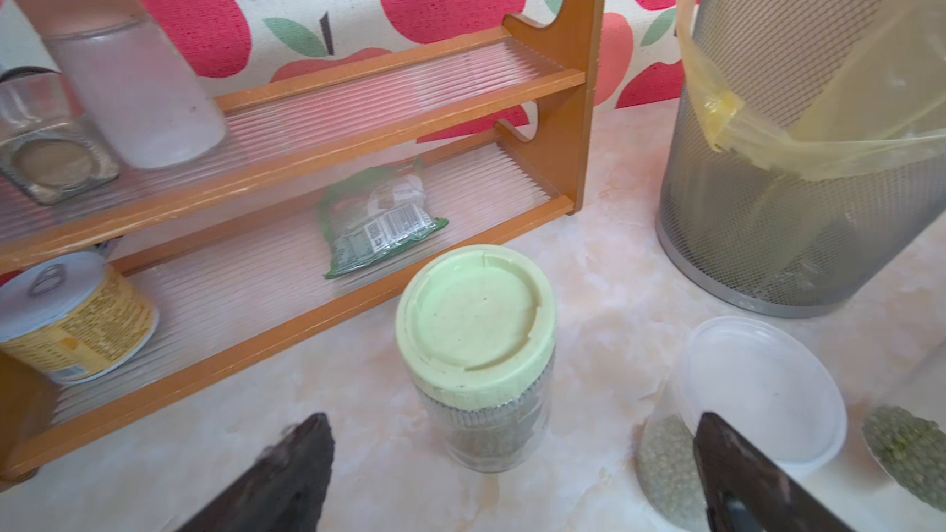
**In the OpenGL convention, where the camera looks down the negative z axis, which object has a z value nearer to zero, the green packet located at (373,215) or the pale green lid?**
the pale green lid

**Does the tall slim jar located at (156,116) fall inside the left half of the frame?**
yes

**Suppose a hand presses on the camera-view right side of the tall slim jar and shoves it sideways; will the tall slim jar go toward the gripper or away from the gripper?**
away from the gripper

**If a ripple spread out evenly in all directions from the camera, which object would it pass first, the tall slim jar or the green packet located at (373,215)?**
the tall slim jar

